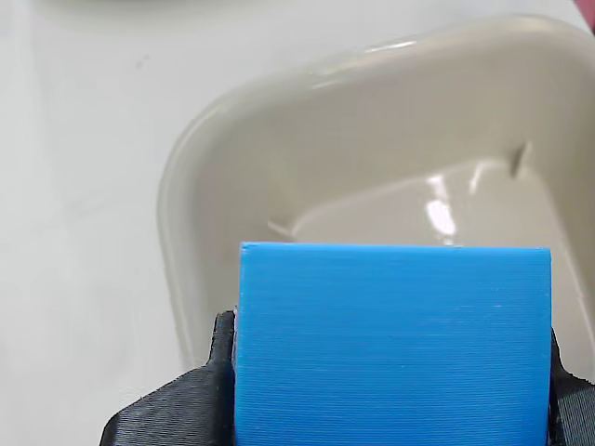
est. distance the surface at 118,238 to the surface at 78,158: 5.7 cm
the surface at 78,158 distance from viewpoint: 34.3 cm
the surface at 32,223 to the surface at 28,190 straight line: 2.1 cm
range to the surface at 32,223: 33.5 cm
